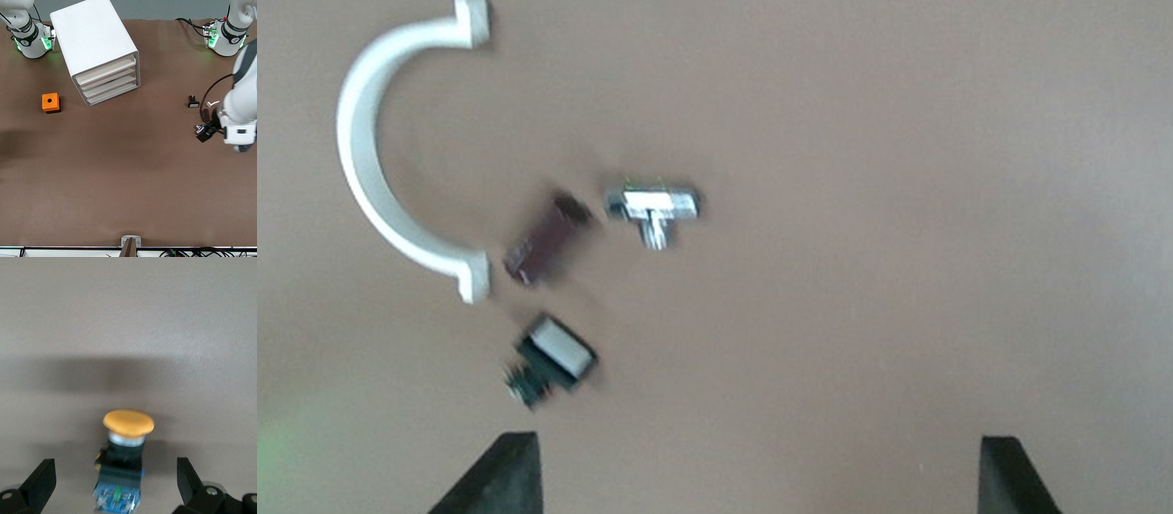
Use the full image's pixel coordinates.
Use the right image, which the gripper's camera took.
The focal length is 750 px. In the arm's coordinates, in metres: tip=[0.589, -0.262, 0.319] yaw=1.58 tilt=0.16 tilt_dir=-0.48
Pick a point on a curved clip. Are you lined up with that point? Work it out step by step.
Curved clip: pixel (360, 138)
Where the gripper would land: (828, 177)
Gap right in the picture ≈ -0.308 m
Gap up in the picture ≈ 0.030 m
Picture right, in the arm's axes = (cos(yaw), sin(yaw)) = (cos(1.58), sin(1.58)) = (-0.009, 1.000)
Picture up, in the arm's axes = (-sin(yaw), cos(yaw)) = (-1.000, -0.009)
Move = gap right * picture right + gap up * picture up = -0.308 * (-0.009, 1.000) + 0.030 * (-1.000, -0.009) = (-0.027, -0.308) m
New position = tip + move = (0.589, -0.262) + (-0.027, -0.308) = (0.562, -0.570) m
Length of the move = sqrt((-0.027)^2 + (-0.308)^2) = 0.309 m
Lined up (within 0.02 m)? 0.309 >= 0.02, so no
